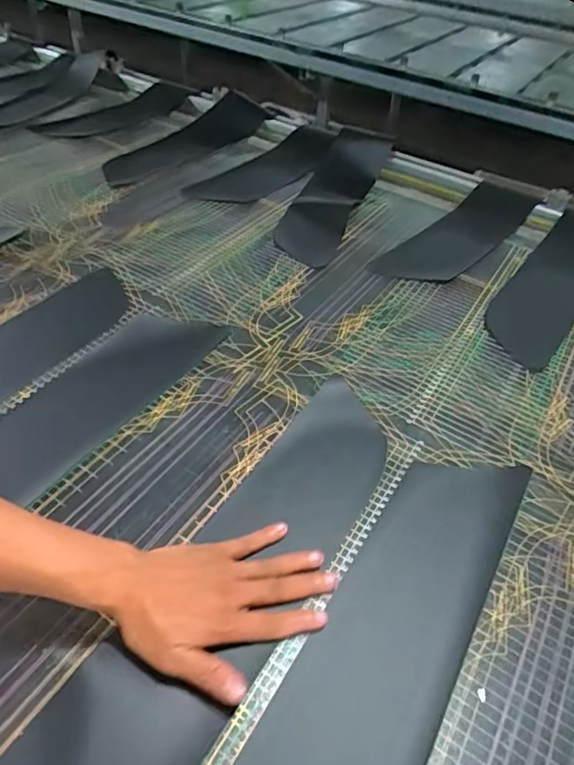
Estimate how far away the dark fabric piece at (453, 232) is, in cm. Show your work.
Endpoints: (369, 268), (538, 199)
True size ≈ 32.1 cm
Size in the image = √((538 − 369)² + (268 − 199)²) = 183 px
Focal length ≈ 520 px
Distance from the camera = focal length × true size ÷ size in the image = 520 × 32.1 ÷ 183 = 91.2 cm
